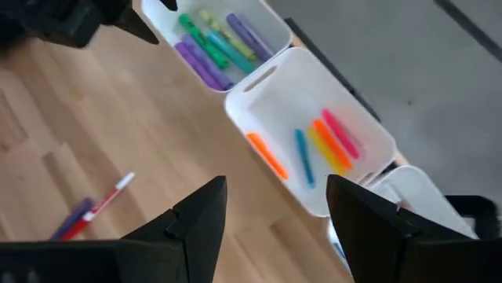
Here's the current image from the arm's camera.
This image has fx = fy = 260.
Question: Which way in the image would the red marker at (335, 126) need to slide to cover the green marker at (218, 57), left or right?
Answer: left

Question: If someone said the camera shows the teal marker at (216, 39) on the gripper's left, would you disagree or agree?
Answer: agree

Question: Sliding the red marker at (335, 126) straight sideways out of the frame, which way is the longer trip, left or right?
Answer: left

